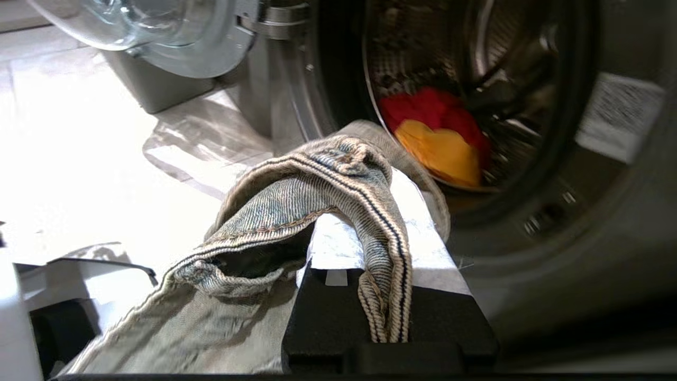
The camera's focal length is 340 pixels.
pixel (514,236) depth: 0.376 m
which farther pixel (579,45) or pixel (212,175): pixel (212,175)
measured distance pixel (529,57) to pixel (53,141): 1.263 m
